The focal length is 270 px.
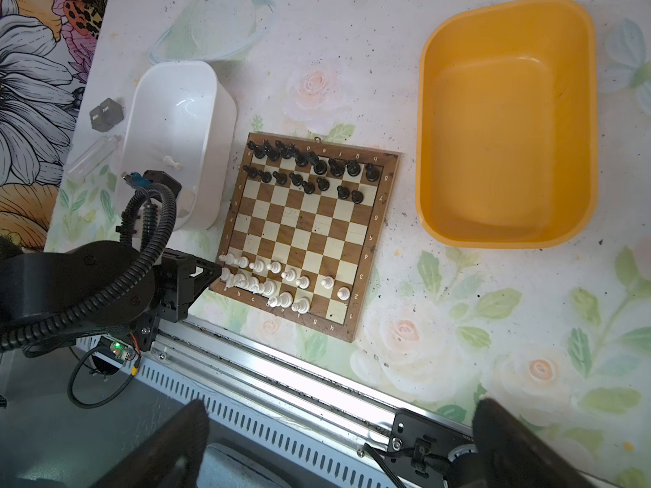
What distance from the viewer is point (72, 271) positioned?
182mm

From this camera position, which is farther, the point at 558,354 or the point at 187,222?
the point at 187,222

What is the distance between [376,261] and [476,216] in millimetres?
136

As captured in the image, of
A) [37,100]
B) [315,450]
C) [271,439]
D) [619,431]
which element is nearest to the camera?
[619,431]

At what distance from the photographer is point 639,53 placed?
0.30 meters

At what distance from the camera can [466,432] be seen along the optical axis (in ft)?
0.86

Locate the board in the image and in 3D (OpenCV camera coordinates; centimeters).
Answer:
[309,236], at (-2.2, -0.8, 38.9)

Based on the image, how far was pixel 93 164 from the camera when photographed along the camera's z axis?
1.913 feet

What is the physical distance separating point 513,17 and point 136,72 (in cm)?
65.1

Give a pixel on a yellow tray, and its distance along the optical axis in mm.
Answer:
(422, 127), 309 mm

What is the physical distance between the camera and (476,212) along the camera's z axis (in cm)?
33.0

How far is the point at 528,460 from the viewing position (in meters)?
0.06

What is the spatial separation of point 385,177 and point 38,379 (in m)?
0.76

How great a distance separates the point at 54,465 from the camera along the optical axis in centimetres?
52.4

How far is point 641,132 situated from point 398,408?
0.41m

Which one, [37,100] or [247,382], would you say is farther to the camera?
[37,100]

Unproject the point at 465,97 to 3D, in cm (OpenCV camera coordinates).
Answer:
(18.2, -17.7, 35.3)

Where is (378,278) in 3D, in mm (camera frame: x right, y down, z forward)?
(73, 45, 363)

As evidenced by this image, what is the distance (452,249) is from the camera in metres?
0.34
